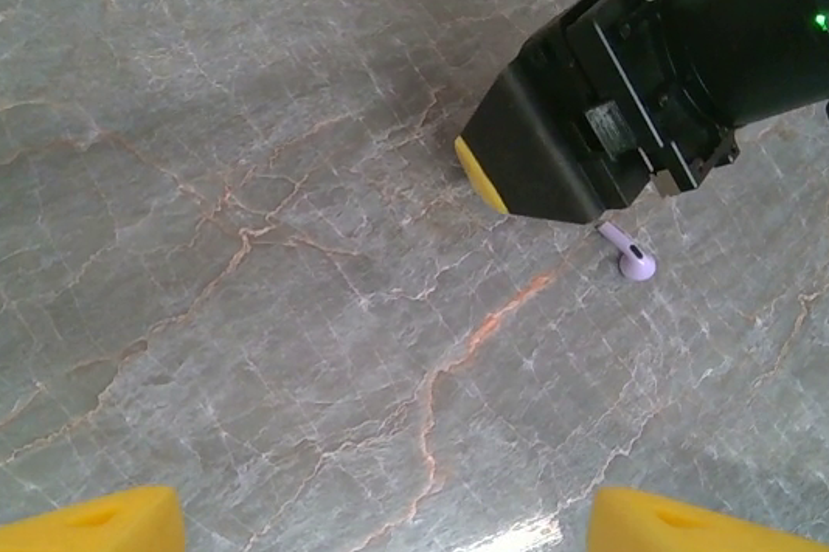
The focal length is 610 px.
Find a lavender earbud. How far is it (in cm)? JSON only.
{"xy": [637, 265], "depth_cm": 27.7}
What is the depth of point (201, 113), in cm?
23.9
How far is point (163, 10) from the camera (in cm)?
24.0
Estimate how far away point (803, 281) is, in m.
0.322
